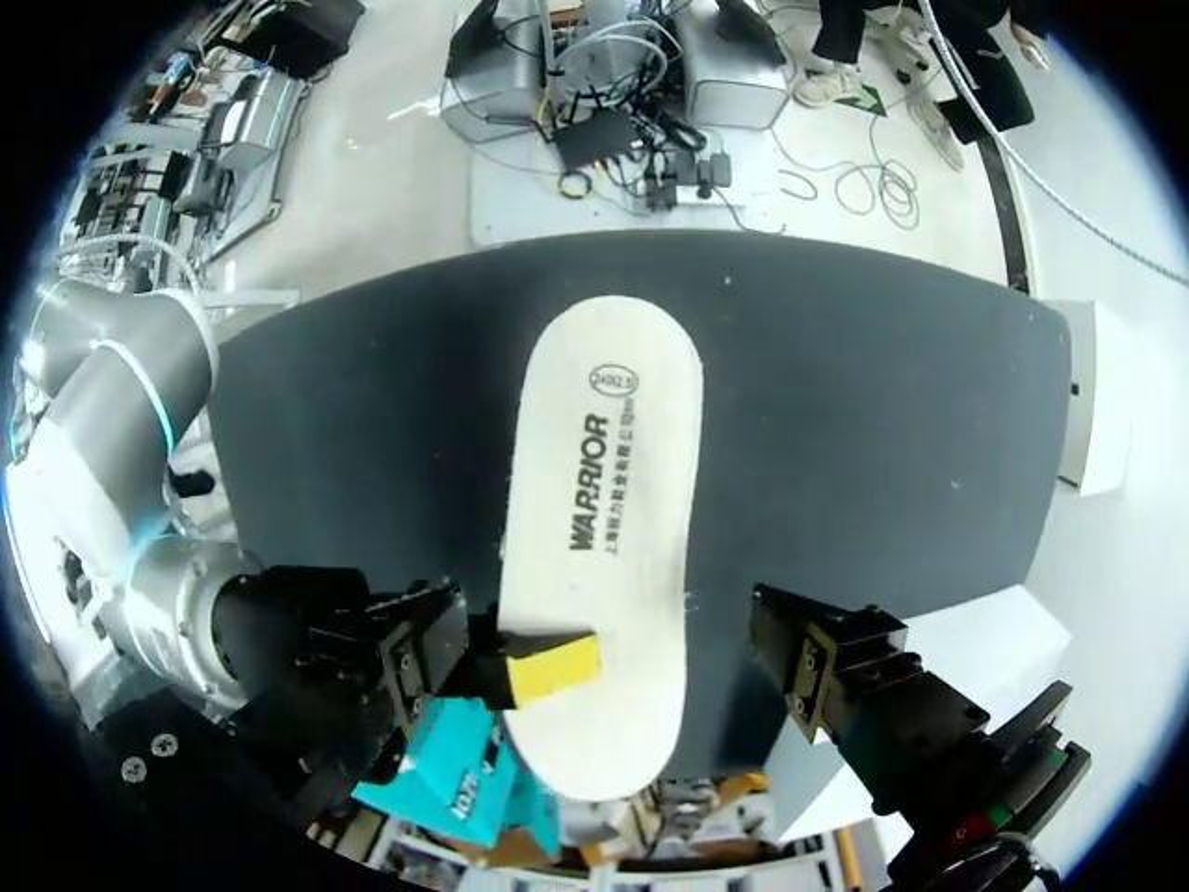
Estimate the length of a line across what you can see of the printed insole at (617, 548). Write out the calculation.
Physical size ≈ 6.9 cm
Endpoints: (502, 542), (686, 553)
Apparent size = √((686 − 502)² + (553 − 542)²) = 184 px
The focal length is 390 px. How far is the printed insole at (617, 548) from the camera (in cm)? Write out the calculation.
Distance from the camera = focal length × physical size / apparent size = 390 × 6.9 / 184 = 14.6 cm
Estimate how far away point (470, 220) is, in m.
0.83
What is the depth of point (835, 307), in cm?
25.2
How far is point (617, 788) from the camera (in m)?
0.16
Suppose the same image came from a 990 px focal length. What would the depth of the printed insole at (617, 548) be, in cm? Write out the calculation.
Distance from the camera = focal length × physical size / apparent size = 990 × 6.9 / 184 = 37.1 cm
